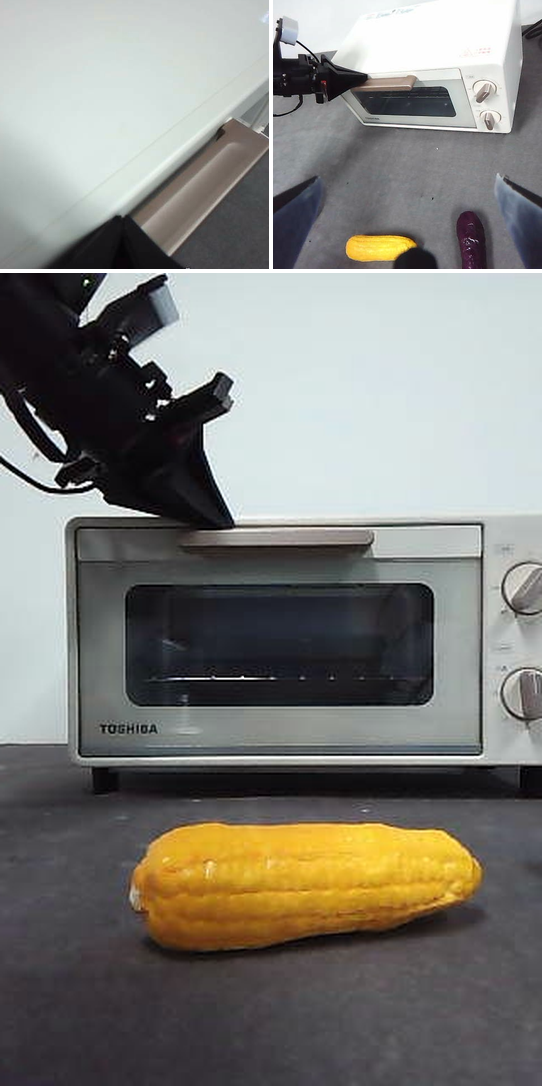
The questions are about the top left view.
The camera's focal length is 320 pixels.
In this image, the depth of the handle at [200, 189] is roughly 155 mm.
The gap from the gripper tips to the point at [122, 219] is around 8 mm.
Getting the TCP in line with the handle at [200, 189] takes 37 mm right and 4 mm up.
